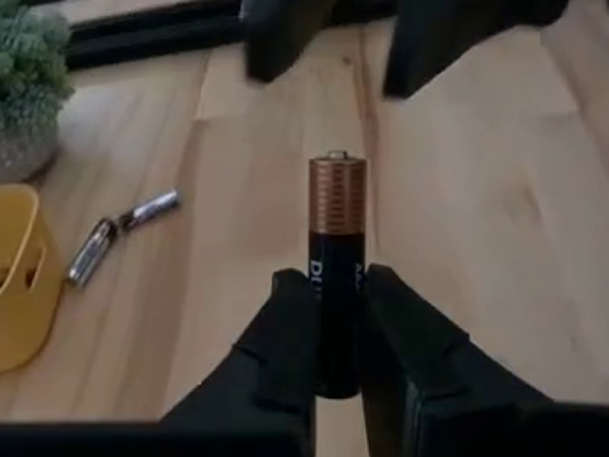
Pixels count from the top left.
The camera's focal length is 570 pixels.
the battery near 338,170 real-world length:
41 millimetres.
